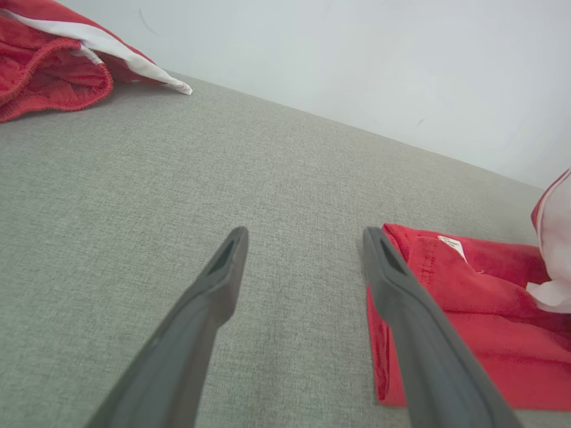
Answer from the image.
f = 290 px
Depth reading at the spot at pixel <301, 241>, in centimeters? Number only. 21.5
Camera-to-spot at pixel <146, 271> range, in centimeters? Number only. 17.4
How far would I have to move to get from the spot at pixel <301, 241> to the spot at pixel <433, 220> in a straight line, in centimeters? Number only. 14.8
For this image, is the camera closer to the spot at pixel <113, 247> or not, when compared with the spot at pixel <433, 220>? Yep.
What's the camera depth reading for the spot at pixel <357, 198>, in centimeters? Number only. 26.7
